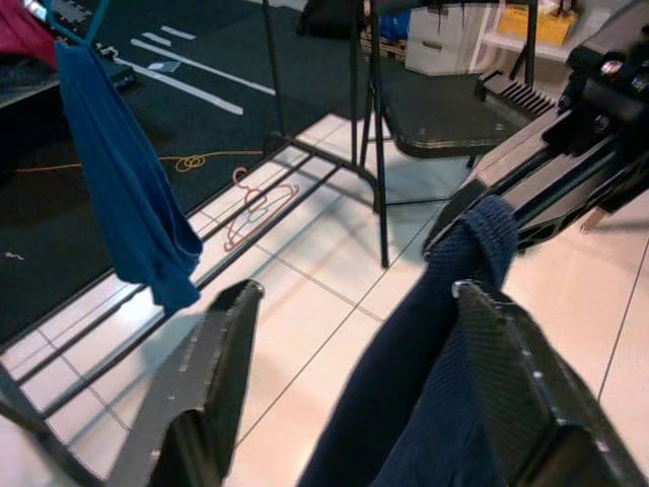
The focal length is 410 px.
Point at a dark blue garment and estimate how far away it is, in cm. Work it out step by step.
Pixel: (154, 246)
Edge pixels: (57, 58), (183, 306)
Apparent size = sqrt((183 - 57)**2 + (306 - 58)**2) = 278 px
True size ~ 50.6 cm
Depth = focal length * true size / apparent size = 410 * 50.6 / 278 = 74.6 cm
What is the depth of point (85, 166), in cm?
65.1
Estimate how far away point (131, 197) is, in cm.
68.8
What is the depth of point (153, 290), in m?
0.836
